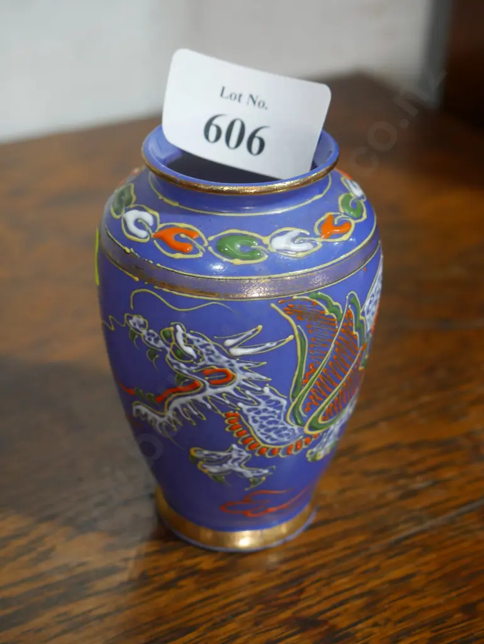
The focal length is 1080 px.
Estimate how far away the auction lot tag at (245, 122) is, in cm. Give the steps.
Edges: (164, 97), (319, 138)
Physical size: about 4.6 cm
Size in pixels = sqrt((319 - 164)^2 + (138 - 97)^2) = 160 px
Depth = focal length * physical size / size in pixels = 1080 * 4.6 / 160 = 31.1 cm
